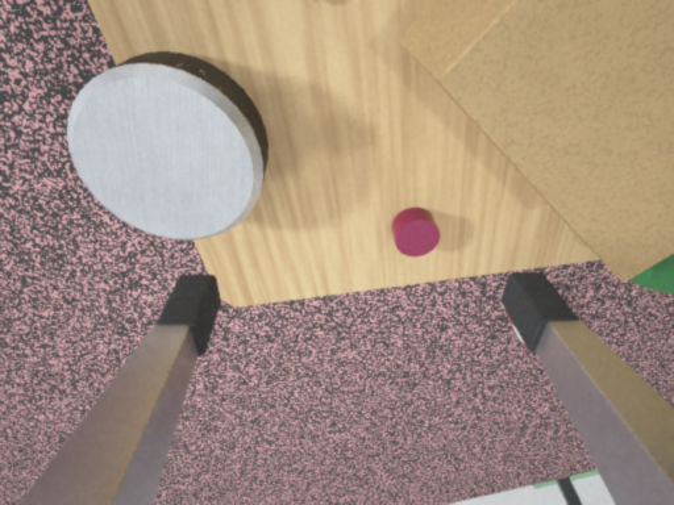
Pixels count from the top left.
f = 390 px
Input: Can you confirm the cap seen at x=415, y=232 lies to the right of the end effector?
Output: yes
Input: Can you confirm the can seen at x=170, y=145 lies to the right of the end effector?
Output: no
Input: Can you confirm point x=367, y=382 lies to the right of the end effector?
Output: yes
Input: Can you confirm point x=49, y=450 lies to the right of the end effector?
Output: no
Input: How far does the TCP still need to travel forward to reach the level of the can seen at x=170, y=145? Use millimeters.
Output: 91 millimeters
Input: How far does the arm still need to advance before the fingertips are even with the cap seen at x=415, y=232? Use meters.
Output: 0.116 meters
